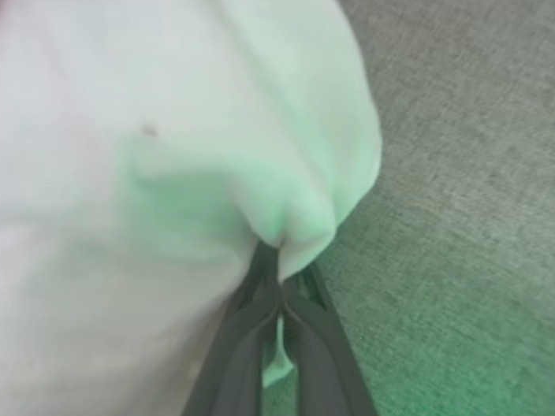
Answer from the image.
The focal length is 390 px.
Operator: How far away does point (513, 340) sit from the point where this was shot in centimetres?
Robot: 10
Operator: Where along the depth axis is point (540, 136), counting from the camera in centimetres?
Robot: 10
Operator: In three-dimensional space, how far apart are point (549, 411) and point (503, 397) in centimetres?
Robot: 1
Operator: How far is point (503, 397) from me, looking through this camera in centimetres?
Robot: 10
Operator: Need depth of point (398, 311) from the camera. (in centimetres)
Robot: 10
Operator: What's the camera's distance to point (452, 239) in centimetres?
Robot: 10
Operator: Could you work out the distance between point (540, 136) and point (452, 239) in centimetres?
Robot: 4
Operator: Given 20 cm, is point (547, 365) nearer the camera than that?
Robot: Yes.
